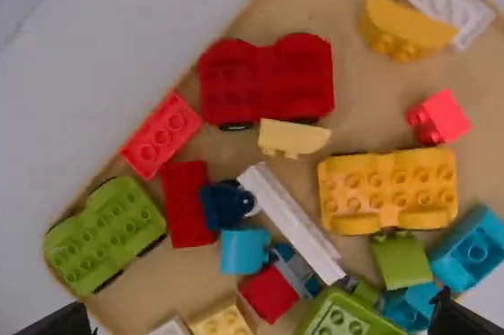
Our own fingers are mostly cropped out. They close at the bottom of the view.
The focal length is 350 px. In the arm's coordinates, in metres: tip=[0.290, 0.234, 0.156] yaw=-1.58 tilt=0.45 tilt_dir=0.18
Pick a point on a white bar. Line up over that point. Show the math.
White bar: at (290, 223)
Going straight down, the gripper lands at: (280, 234)
Error right in the picture ≈ 0.008 m
Error up in the picture ≈ 0.012 m
Picture right, in the arm's axes = (cos(yaw), sin(yaw)) = (cos(-1.58), sin(-1.58)) = (-0.009, -1.000)
Picture up, in the arm's axes = (-sin(yaw), cos(yaw)) = (1.000, -0.009)
Move = error right × picture right + error up × picture up = 0.008 × (-0.009, -1.000) + 0.012 × (1.000, -0.009) = (0.012, -0.008) m
New position = tip + move = (0.290, 0.234) + (0.012, -0.008) = (0.302, 0.226) m
Length of the move = √(0.012² + (-0.008)²) = 0.014 m
Lined up before the move (within 0.02 m)? 0.014 < 0.02, so yes
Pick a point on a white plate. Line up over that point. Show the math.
White plate: at (437, 3)
Going straight down, the gripper lands at: (280, 234)
Error right in the picture ≈ 0.112 m
Error up in the picture ≈ 0.167 m
Picture right, in the arm's axes = (cos(yaw), sin(yaw)) = (cos(-1.58), sin(-1.58)) = (-0.009, -1.000)
Picture up, in the arm's axes = (-sin(yaw), cos(yaw)) = (1.000, -0.009)
Move = error right × picture right + error up × picture up = 0.112 × (-0.009, -1.000) + 0.167 × (1.000, -0.009) = (0.166, -0.114) m
New position = tip + move = (0.290, 0.234) + (0.166, -0.114) = (0.456, 0.120) m
Length of the move = √(0.166² + (-0.114)²) = 0.201 m
Lined up before the move (within 0.02 m)? 0.201 ≥ 0.02, so no
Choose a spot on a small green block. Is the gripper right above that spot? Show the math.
Small green block: at (402, 259)
Going straight down, the gripper lands at: (280, 234)
Error right in the picture ≈ 0.088 m
Error up in the picture ≈ -0.015 m
Picture right, in the arm's axes = (cos(yaw), sin(yaw)) = (cos(-1.58), sin(-1.58)) = (-0.009, -1.000)
Picture up, in the arm's axes = (-sin(yaw), cos(yaw)) = (1.000, -0.009)
Move = error right × picture right + error up × picture up = 0.088 × (-0.009, -1.000) + (-0.015) × (1.000, -0.009) = (-0.016, -0.088) m
New position = tip + move = (0.290, 0.234) + (-0.016, -0.088) = (0.274, 0.146) m
Length of the move = √((-0.016)² + (-0.088)²) = 0.089 m
Lined up (within 0.02 m)? 0.089 ≥ 0.02, so no
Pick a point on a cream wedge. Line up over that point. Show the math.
Cream wedge: at (292, 139)
Going straight down, the gripper lands at: (280, 234)
Error right in the picture ≈ 0.009 m
Error up in the picture ≈ 0.070 m
Picture right, in the arm's axes = (cos(yaw), sin(yaw)) = (cos(-1.58), sin(-1.58)) = (-0.009, -1.000)
Picture up, in the arm's axes = (-sin(yaw), cos(yaw)) = (1.000, -0.009)
Move = error right × picture right + error up × picture up = 0.009 × (-0.009, -1.000) + 0.070 × (1.000, -0.009) = (0.070, -0.010) m
New position = tip + move = (0.290, 0.234) + (0.070, -0.010) = (0.360, 0.224) m
Length of the move = √(0.070² + (-0.010)²) = 0.071 m
Lined up before the move (within 0.02 m)? 0.071 ≥ 0.02, so no
